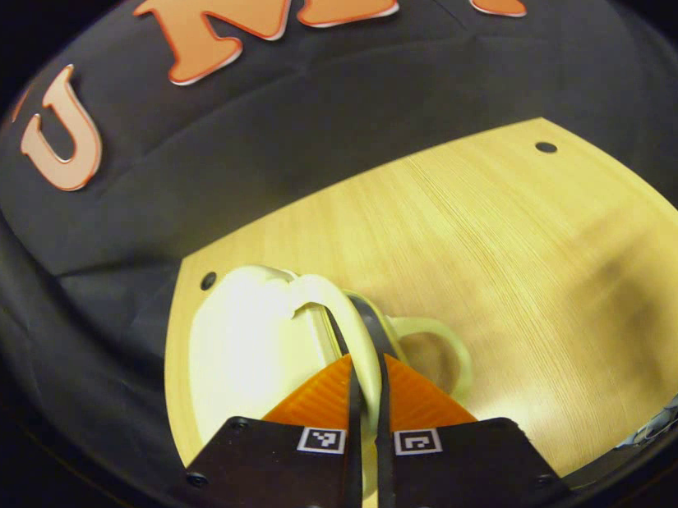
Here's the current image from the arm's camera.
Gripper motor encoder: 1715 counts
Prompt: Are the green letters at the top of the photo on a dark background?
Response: Yes, but they're orange, not green.

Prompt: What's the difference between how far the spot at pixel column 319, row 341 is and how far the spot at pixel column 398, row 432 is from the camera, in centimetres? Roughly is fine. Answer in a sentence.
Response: The spot at pixel column 319, row 341 is more remote from the camera than the spot at pixel column 398, row 432 by 9 cm.

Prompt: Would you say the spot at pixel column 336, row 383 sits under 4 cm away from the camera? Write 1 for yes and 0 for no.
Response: 0

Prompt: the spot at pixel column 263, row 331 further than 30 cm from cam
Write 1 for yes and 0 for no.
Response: 0

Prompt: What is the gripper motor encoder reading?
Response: 1715 counts

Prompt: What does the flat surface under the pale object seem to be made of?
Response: Wood, or a wood-look board.

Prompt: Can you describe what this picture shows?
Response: A gripper with orange and black fingers closes on the curved handle of a pale yellow object on a light wooden surface, with black material and large letters behind it.

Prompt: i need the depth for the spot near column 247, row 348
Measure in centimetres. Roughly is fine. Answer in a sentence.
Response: The scene depth at the spot near column 247, row 348 is 17 cm.

